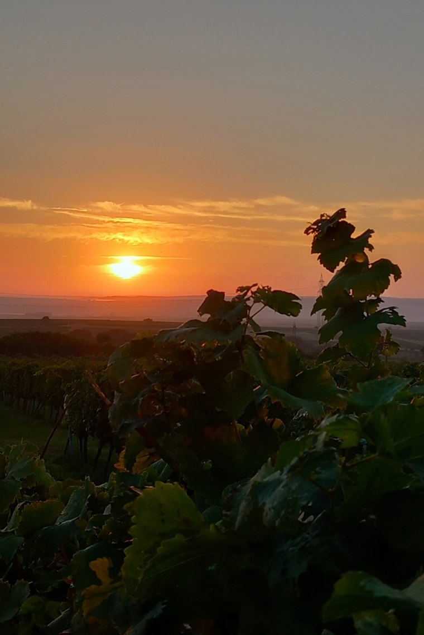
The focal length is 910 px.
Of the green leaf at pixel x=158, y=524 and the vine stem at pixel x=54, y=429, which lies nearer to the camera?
green leaf
